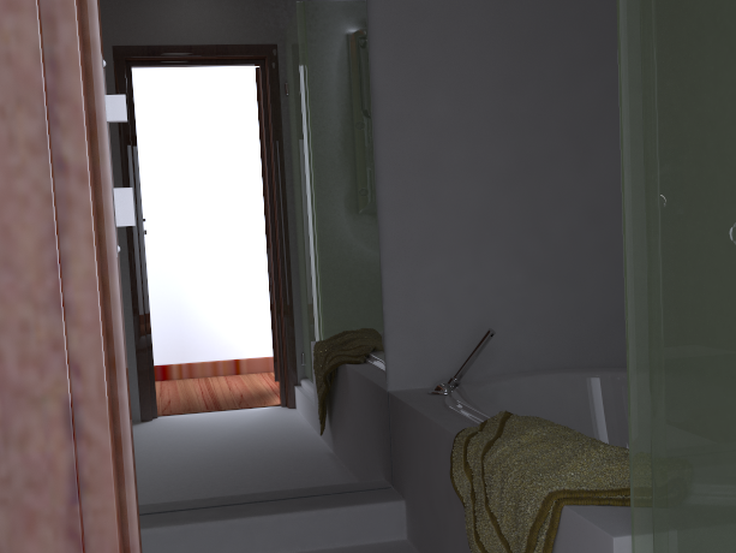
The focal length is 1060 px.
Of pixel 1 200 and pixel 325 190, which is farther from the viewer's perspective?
pixel 325 190

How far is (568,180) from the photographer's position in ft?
11.9

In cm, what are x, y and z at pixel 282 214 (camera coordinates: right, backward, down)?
(-27, -340, -19)

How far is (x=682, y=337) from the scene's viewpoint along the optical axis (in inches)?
64.3

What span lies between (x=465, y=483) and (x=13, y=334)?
191cm

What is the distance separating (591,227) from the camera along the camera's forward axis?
364 cm

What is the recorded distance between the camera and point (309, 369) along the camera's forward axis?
344 centimetres

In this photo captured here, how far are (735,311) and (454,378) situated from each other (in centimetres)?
194

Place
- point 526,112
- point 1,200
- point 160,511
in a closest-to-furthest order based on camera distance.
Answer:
point 1,200
point 160,511
point 526,112

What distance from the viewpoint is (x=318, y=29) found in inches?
134

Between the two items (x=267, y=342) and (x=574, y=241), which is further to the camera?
(x=574, y=241)

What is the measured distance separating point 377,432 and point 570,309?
0.79 meters

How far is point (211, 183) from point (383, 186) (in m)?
0.55

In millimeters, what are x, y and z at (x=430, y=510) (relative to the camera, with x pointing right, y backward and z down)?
(180, -3034, 673)

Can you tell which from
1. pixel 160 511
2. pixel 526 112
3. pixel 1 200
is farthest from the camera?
pixel 526 112

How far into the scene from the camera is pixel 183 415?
336 centimetres

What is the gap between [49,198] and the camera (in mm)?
686

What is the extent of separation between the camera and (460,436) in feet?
8.68

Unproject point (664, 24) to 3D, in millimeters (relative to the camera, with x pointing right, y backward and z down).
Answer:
(456, -1644, -386)

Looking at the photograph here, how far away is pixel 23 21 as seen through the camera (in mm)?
680

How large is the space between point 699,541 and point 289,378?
197 cm

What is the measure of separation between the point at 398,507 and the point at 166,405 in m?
0.80

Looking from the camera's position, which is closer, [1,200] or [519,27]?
[1,200]
